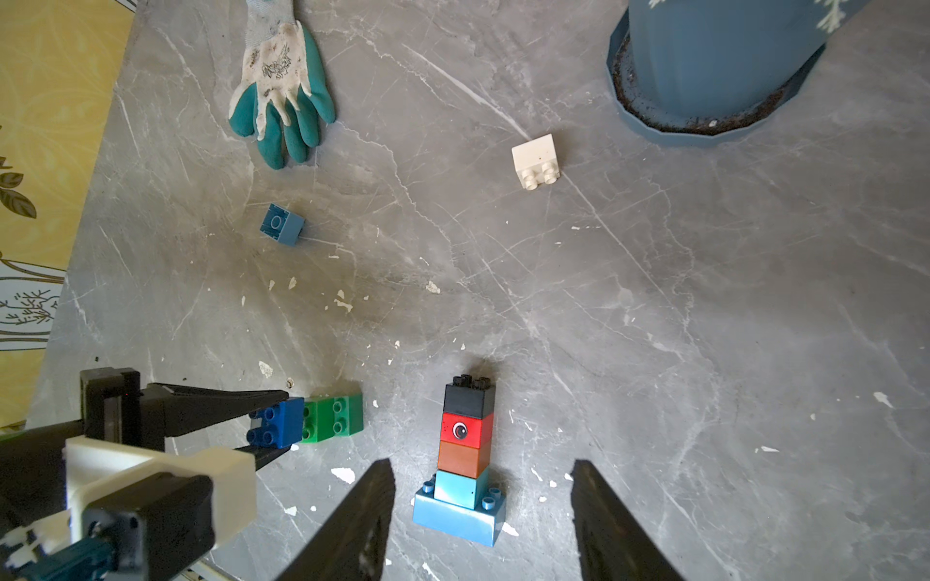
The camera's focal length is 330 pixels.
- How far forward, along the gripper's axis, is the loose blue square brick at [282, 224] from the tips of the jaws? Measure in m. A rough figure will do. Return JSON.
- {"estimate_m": 0.27}
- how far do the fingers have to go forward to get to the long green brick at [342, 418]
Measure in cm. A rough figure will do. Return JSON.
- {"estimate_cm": 14}
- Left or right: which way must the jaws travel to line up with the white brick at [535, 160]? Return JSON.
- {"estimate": "right"}
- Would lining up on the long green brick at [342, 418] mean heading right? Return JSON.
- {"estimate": false}
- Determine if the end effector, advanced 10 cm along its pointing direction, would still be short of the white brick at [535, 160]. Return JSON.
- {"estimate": true}
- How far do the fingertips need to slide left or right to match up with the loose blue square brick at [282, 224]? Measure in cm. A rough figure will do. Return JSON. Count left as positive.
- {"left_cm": 21}
